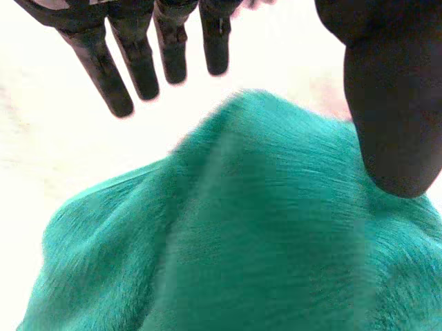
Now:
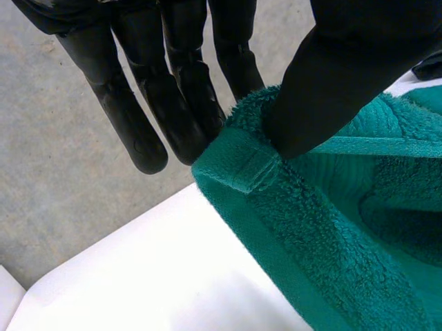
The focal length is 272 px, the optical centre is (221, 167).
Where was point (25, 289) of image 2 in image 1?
out of view
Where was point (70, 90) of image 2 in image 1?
out of view
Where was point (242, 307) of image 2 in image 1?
out of view
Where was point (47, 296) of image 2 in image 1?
out of view
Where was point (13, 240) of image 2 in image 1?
out of view
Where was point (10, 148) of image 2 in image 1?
out of view
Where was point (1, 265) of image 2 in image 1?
out of view
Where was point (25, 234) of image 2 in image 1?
out of view
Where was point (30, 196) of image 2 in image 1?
out of view
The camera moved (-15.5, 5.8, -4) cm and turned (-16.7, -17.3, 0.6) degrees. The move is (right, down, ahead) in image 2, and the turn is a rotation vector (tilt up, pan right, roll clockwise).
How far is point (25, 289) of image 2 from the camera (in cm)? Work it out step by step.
Match in image 1: out of view, so can't triangulate
Depth ≈ 59.6 cm
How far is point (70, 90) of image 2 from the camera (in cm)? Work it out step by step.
Match in image 1: out of view, so can't triangulate
Depth ≈ 57.6 cm
